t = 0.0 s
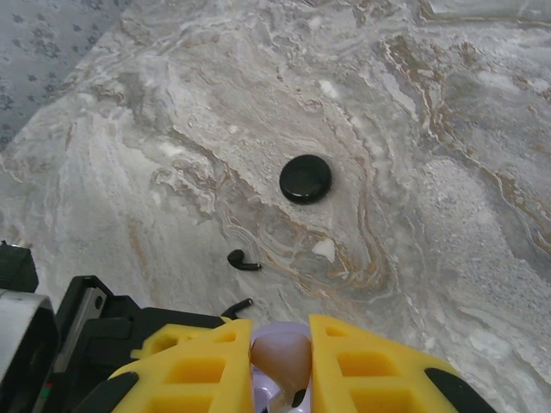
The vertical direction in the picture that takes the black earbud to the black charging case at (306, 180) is up.
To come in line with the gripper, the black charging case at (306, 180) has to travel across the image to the left.
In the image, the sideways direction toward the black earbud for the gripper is left.
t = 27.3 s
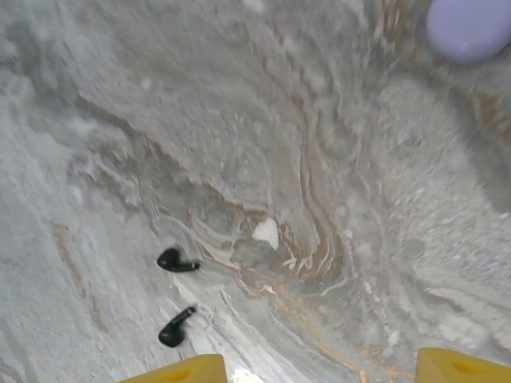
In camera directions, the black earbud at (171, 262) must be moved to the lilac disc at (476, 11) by 19.1 cm to the right, 14.3 cm up and 7.7 cm back.
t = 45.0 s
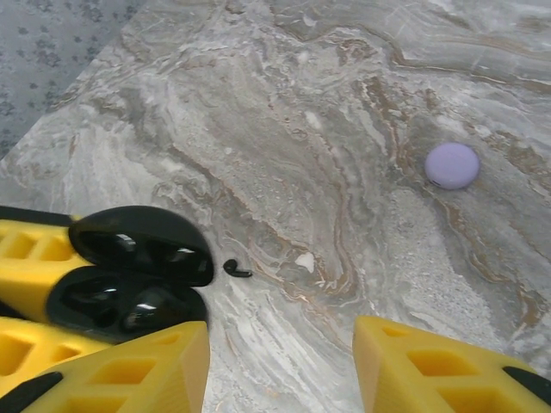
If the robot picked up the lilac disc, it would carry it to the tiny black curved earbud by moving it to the left in the frame.
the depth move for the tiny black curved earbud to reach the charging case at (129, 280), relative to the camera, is closer
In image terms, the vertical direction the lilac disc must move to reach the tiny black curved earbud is down.
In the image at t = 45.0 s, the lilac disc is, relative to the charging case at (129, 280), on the right.
